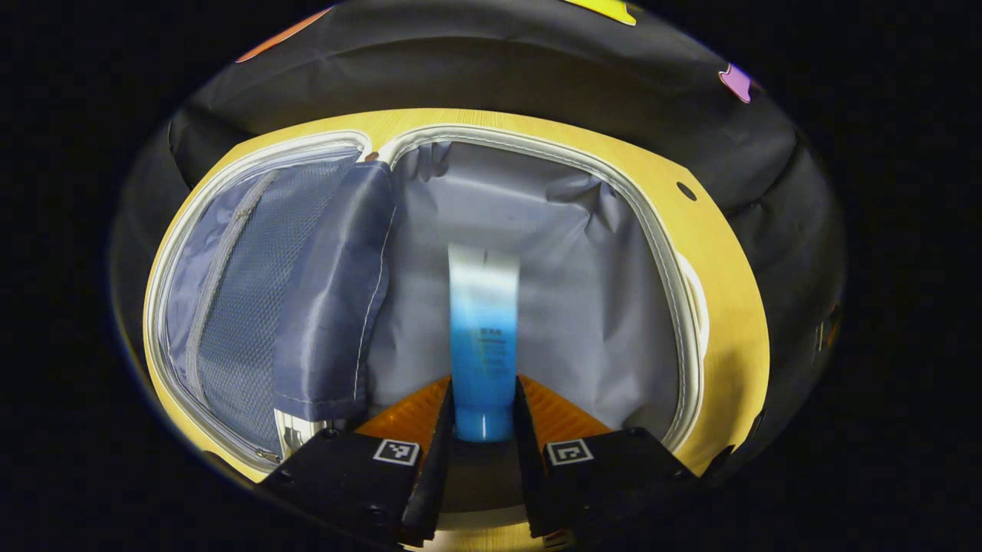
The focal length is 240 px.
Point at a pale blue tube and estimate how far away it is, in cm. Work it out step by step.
Pixel: (495, 320)
Edge pixels: (450, 342), (515, 342)
Span in the image = 515 - 450 = 65 px
Real span ≈ 3.6 cm
Distance = focal length · real span / span in the image = 240 · 3.6 / 65 = 13.3 cm
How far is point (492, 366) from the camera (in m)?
0.128
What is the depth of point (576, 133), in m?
0.340
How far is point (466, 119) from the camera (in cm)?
30.1
